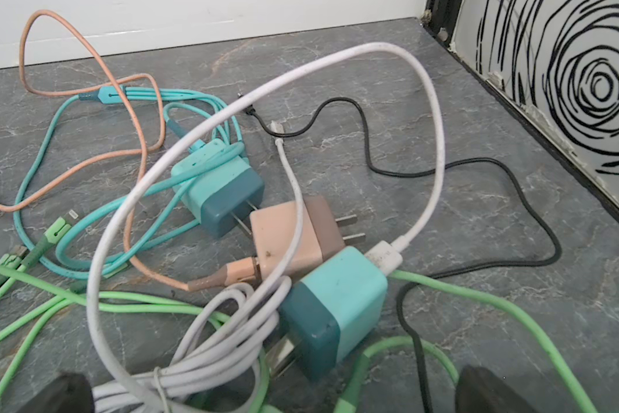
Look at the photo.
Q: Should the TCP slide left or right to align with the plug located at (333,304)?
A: right
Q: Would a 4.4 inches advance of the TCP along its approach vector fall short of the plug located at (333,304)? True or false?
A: False.
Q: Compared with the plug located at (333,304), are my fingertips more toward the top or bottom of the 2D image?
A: Bottom.
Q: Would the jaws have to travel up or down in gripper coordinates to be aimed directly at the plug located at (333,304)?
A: Down.
